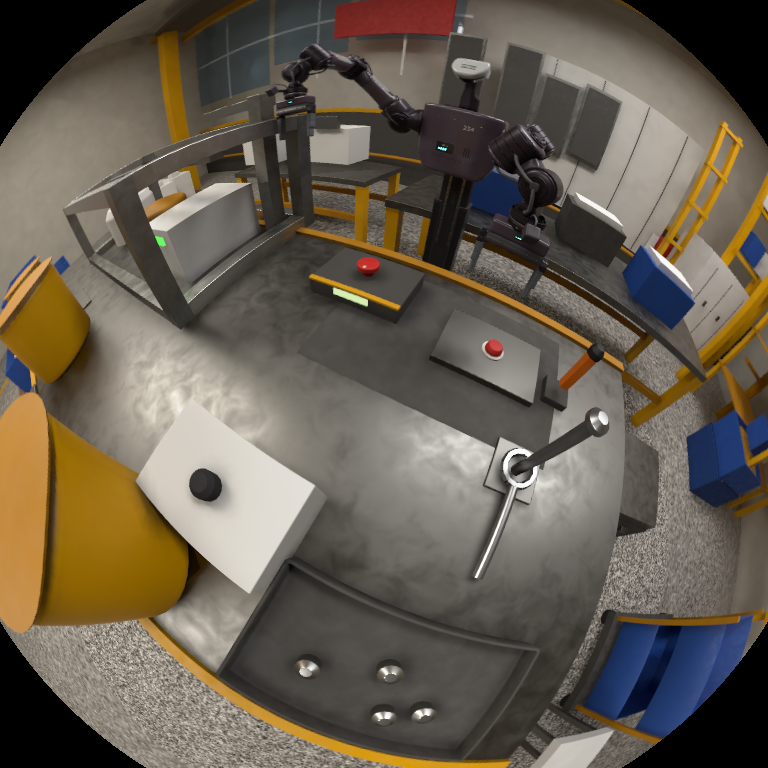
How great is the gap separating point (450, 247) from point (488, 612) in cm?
139.0

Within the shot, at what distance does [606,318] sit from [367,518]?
317.3cm

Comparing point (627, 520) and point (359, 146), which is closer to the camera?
point (627, 520)

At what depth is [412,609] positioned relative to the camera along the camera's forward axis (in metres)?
0.345

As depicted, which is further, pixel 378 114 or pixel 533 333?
pixel 378 114

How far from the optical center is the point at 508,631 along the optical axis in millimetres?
314

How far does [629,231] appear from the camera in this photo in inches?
85.50

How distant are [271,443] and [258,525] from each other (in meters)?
0.208

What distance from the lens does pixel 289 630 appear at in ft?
0.984

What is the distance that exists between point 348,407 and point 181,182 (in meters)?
5.276

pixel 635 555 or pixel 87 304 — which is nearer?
pixel 87 304

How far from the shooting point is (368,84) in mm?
526

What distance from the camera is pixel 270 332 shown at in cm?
62.0

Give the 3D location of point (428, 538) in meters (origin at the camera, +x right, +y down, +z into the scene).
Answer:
(0.077, 0.267, 0.414)

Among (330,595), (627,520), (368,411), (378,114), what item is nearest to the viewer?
(330,595)

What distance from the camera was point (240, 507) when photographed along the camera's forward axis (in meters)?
0.301

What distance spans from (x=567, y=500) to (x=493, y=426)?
9.53 inches

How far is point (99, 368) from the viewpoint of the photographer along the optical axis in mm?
520

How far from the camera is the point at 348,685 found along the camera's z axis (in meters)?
0.250

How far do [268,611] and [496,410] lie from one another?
59.3 cm

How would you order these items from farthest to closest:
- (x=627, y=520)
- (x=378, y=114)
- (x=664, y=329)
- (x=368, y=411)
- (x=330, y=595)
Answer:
(x=378, y=114)
(x=664, y=329)
(x=627, y=520)
(x=368, y=411)
(x=330, y=595)

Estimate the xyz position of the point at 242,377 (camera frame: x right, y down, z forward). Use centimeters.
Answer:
(-31.4, -1.4, 55.0)

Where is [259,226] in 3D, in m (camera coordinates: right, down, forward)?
(-0.484, -0.613, 0.860)
